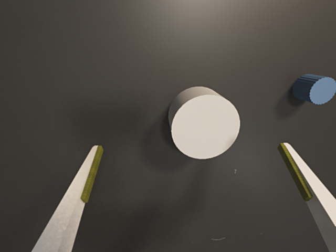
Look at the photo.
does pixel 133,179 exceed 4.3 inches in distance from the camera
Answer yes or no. yes
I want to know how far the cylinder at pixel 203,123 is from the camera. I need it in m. That's 0.147 metres.
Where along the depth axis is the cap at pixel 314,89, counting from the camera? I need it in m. About 0.157 metres from the camera.
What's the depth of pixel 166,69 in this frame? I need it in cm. Maybe 16.3 centimetres.
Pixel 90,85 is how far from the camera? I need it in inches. The camera is 6.5 inches from pixel 90,85.
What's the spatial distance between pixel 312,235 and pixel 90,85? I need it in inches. Around 13.0 inches.
